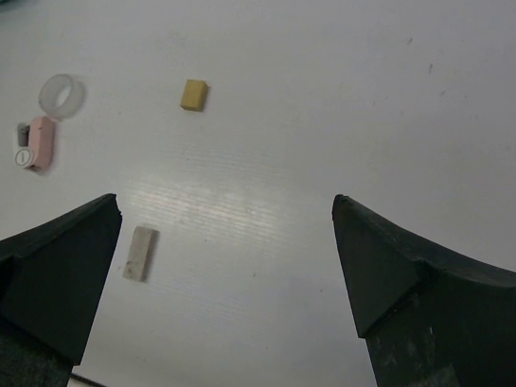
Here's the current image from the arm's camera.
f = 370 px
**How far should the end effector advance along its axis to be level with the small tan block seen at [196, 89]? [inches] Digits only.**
9.5

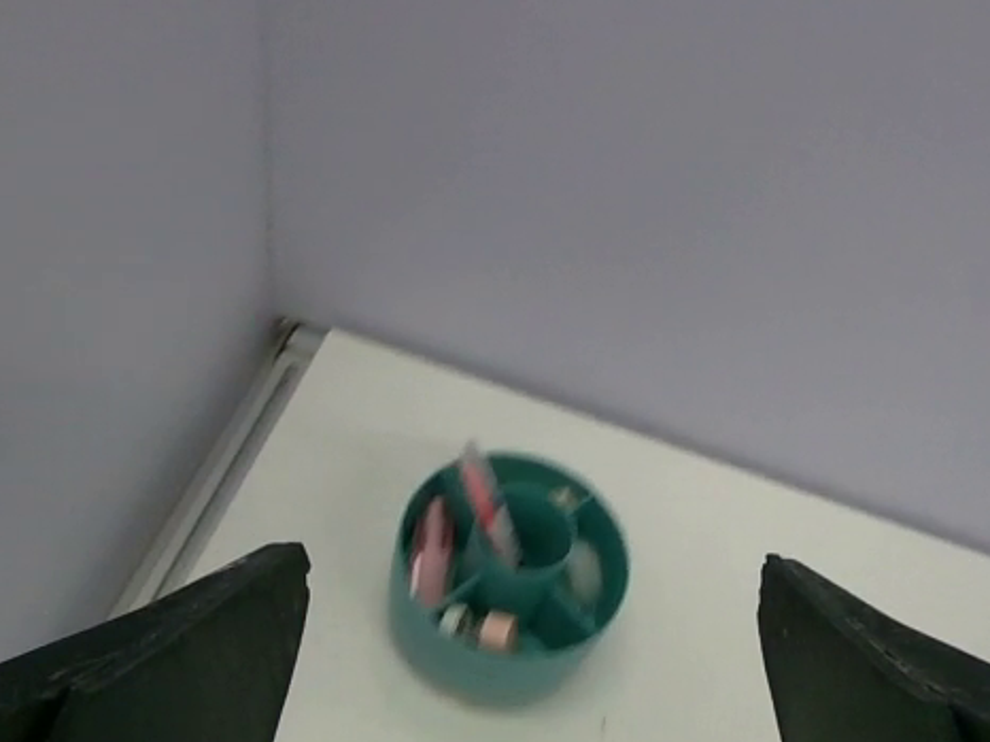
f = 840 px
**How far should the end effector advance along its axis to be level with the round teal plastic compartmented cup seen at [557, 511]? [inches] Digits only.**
9.2

